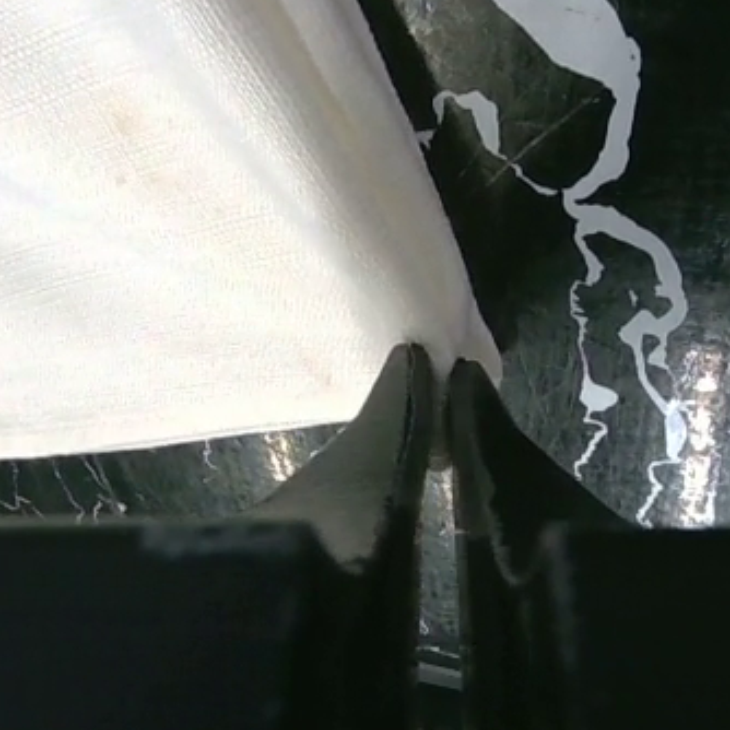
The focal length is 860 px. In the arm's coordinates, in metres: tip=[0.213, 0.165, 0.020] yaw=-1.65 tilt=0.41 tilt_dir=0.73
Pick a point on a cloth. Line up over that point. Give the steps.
Cloth: at (88, 191)
Going straight down, the gripper lands at: (440, 376)
Offset right in the image ≈ -0.069 m
Offset up in the image ≈ 0.024 m
Image right, in the arm's axes = (cos(yaw), sin(yaw)) = (cos(-1.65), sin(-1.65)) = (-0.079, -0.997)
Image up, in the arm's axes = (-sin(yaw), cos(yaw)) = (0.997, -0.079)
Move = offset right · image right + offset up · image up = -0.069 · (-0.079, -0.997) + 0.024 · (0.997, -0.079) = (0.029, 0.067) m
Target = tip + move = (0.213, 0.165) + (0.029, 0.067) = (0.242, 0.232) m
Distance to move = √(0.029² + 0.067²) = 0.073 m
Lined up to begin with (within 0.02 m)? 0.073 ≥ 0.02, so no
